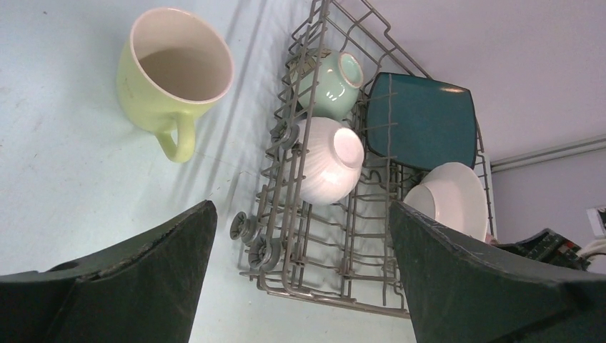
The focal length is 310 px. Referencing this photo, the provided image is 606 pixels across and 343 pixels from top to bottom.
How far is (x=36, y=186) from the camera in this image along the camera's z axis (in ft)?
0.79

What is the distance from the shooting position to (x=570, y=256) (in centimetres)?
35.2

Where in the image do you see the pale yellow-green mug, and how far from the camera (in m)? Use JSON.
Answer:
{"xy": [168, 79], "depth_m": 0.305}

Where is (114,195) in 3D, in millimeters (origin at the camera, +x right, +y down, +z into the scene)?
(-170, 21, 272)

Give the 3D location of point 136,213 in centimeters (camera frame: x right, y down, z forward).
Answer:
(-15.5, 3.8, 28.0)

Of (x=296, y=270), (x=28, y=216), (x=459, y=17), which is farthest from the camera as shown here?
(x=459, y=17)

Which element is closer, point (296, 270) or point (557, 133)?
point (296, 270)

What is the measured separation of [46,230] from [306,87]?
1.032ft

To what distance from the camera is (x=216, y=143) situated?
349 mm

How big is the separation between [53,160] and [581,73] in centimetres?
86.6

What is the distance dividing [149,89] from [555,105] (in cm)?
84.0

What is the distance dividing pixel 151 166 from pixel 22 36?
14.7 centimetres

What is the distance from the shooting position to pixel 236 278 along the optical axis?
0.33 meters

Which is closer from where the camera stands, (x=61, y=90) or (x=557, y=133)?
(x=61, y=90)

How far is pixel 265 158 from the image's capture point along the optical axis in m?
0.39

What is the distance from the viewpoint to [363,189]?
0.49 metres

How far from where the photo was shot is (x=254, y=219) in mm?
313

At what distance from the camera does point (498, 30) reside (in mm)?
561
